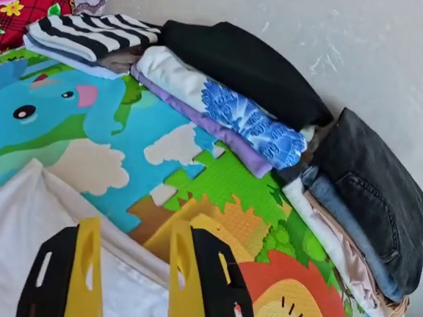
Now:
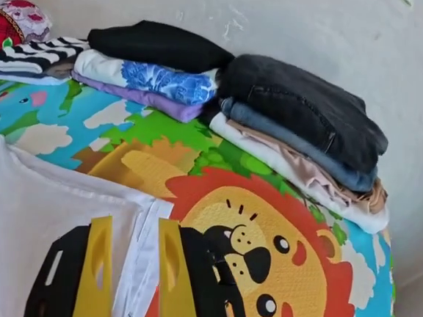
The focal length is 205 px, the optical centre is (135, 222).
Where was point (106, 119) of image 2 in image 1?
[172, 152]
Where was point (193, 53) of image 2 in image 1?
[293, 99]
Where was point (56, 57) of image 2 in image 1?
[116, 44]
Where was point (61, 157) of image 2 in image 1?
[114, 206]
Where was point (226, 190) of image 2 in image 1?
[285, 284]
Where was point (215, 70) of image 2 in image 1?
[312, 130]
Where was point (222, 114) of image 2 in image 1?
[300, 181]
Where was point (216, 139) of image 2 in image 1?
[286, 208]
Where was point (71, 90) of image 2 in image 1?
[128, 92]
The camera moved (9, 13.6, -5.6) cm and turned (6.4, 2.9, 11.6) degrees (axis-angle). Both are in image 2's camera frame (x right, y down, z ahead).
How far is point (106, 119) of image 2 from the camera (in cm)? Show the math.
Same point in image 1: (172, 152)
Lens distortion: too large to triangulate
Depth by eye: about 42.7 cm
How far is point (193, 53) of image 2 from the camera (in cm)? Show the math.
Same point in image 1: (293, 99)
Lens distortion: too large to triangulate
Depth by eye: about 35.2 cm
